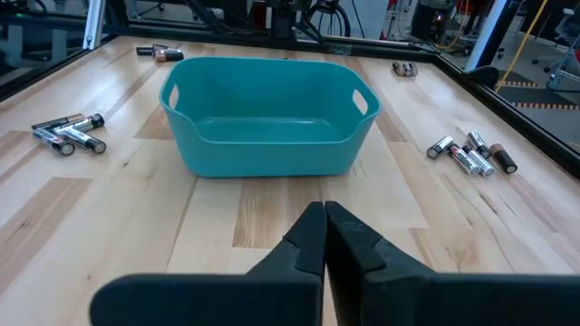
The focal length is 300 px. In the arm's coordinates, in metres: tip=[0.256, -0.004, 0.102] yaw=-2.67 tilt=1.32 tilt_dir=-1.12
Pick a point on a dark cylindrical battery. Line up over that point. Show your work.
Dark cylindrical battery: pixel (500, 154)
Going straight down, the gripper lands: below the image
Gap right in the image ~ 0.262 m
Gap up in the image ~ 0.229 m
Image right, in the arm's axes = (cos(yaw), sin(yaw)) = (cos(-2.67), sin(-2.67)) = (-0.891, -0.454)
Image up, in the arm's axes = (-sin(yaw), cos(yaw)) = (0.454, -0.891)
Move = gap right * image right + gap up * image up = 0.262 * (-0.891, -0.454) + 0.229 * (0.454, -0.891) = (-0.129, -0.323) m
New position = tip + move = (0.256, -0.004) + (-0.129, -0.323) = (0.127, -0.327) m
Distance to move = sqrt((-0.129)**2 + (-0.323)**2) = 0.348 m
Lined up before the move (within 0.02 m)? 0.348 >= 0.02, so no
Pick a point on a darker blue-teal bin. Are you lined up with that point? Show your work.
Darker blue-teal bin: pixel (268, 120)
Going straight down, the gripper lands: below the image
Gap right in the image ~ -0.033 m
Gap up in the image ~ 0.277 m
Image right, in the arm's axes = (cos(yaw), sin(yaw)) = (cos(-2.67), sin(-2.67)) = (-0.891, -0.454)
Image up, in the arm's axes = (-sin(yaw), cos(yaw)) = (0.454, -0.891)
Move = gap right * image right + gap up * image up = -0.033 * (-0.891, -0.454) + 0.277 * (0.454, -0.891) = (0.155, -0.232) m
New position = tip + move = (0.256, -0.004) + (0.155, -0.232) = (0.411, -0.236) m
Distance to move = sqrt(0.155**2 + (-0.232)**2) = 0.279 m
Lined up (within 0.02 m)? 0.279 >= 0.02, so no
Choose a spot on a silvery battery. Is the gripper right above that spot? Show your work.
Silvery battery: pixel (464, 159)
Going straight down, the gripper lands: below the image
Gap right in the image ~ 0.206 m
Gap up in the image ~ 0.212 m
Image right, in the arm's axes = (cos(yaw), sin(yaw)) = (cos(-2.67), sin(-2.67)) = (-0.891, -0.454)
Image up, in the arm's axes = (-sin(yaw), cos(yaw)) = (0.454, -0.891)
Move = gap right * image right + gap up * image up = 0.206 * (-0.891, -0.454) + 0.212 * (0.454, -0.891) = (-0.087, -0.282) m
New position = tip + move = (0.256, -0.004) + (-0.087, -0.282) = (0.169, -0.286) m
Distance to move = sqrt((-0.087)**2 + (-0.282)**2) = 0.295 m
Lined up (within 0.02 m)? 0.295 >= 0.02, so no
